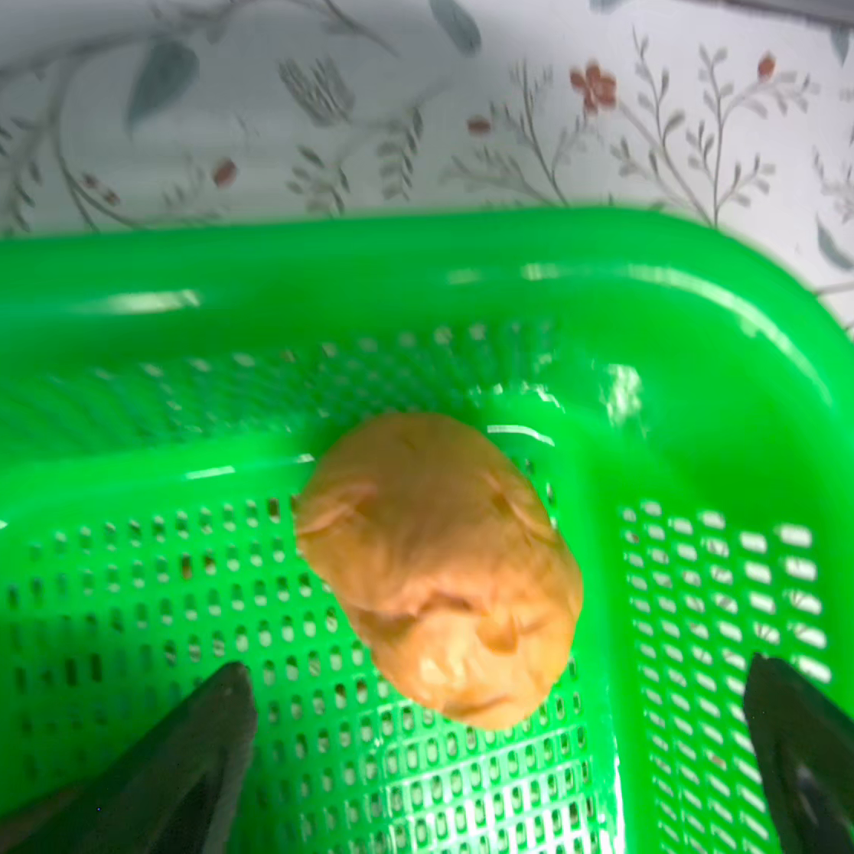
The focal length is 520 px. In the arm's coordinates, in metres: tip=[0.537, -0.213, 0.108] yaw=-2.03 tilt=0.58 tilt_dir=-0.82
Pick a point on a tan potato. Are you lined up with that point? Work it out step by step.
Tan potato: at (431, 542)
Going straight down, the gripper lands at: (466, 634)
Offset right in the picture: about -0.008 m
Offset up in the picture: about 0.021 m
Picture right, in the arm's axes = (cos(yaw), sin(yaw)) = (cos(-2.03), sin(-2.03)) = (-0.443, -0.896)
Picture up, in the arm's axes = (-sin(yaw), cos(yaw)) = (0.896, -0.443)
Move = offset right * picture right + offset up * picture up = -0.008 * (-0.443, -0.896) + 0.021 * (0.896, -0.443) = (0.022, -0.002) m
New position = tip + move = (0.537, -0.213) + (0.022, -0.002) = (0.559, -0.215) m
Distance to move = sqrt(0.022^2 + (-0.002)^2) = 0.022 m
Lined up (within 0.02 m)? 0.022 >= 0.02, so no
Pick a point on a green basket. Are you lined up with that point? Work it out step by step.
Green basket: at (53, 418)
Going straight down, the gripper lands at: (466, 634)
Offset right in the picture: about -0.090 m
Offset up in the picture: about 0.048 m
Picture right, in the arm's axes = (cos(yaw), sin(yaw)) = (cos(-2.03), sin(-2.03)) = (-0.443, -0.896)
Picture up, in the arm's axes = (-sin(yaw), cos(yaw)) = (0.896, -0.443)
Move = offset right * picture right + offset up * picture up = -0.090 * (-0.443, -0.896) + 0.048 * (0.896, -0.443) = (0.083, 0.059) m
New position = tip + move = (0.537, -0.213) + (0.083, 0.059) = (0.620, -0.154) m
Distance to move = sqrt(0.083^2 + 0.059^2) = 0.102 m
Lined up (within 0.02 m)? 0.102 >= 0.02, so no
